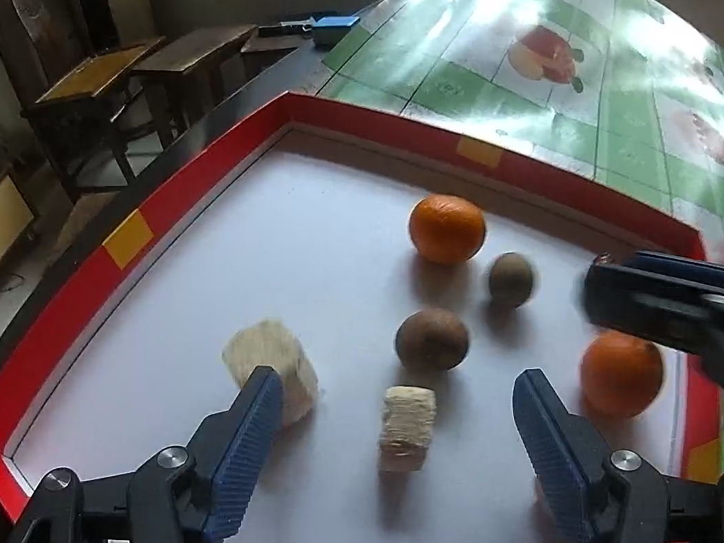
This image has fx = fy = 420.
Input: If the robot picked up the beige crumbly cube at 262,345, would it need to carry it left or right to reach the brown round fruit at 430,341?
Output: right
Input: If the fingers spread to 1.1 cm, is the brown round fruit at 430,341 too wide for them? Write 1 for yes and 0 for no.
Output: 1
